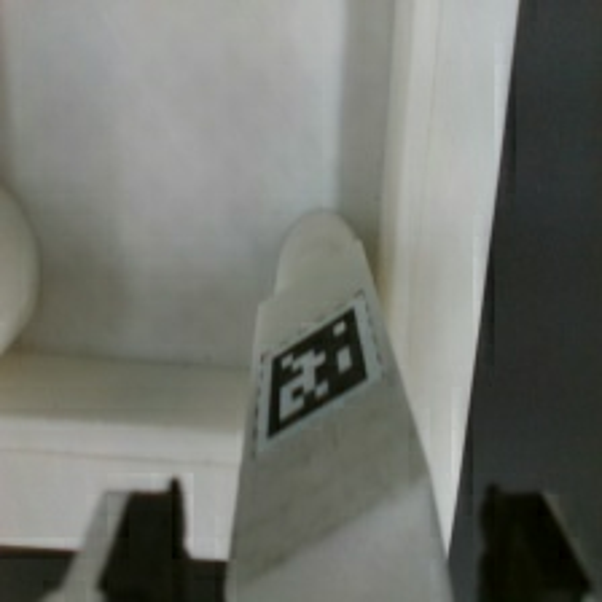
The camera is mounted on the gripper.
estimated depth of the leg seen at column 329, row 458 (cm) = 7.1
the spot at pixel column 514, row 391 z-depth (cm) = 16.8
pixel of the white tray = column 189, row 162
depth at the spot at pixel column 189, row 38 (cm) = 13.9
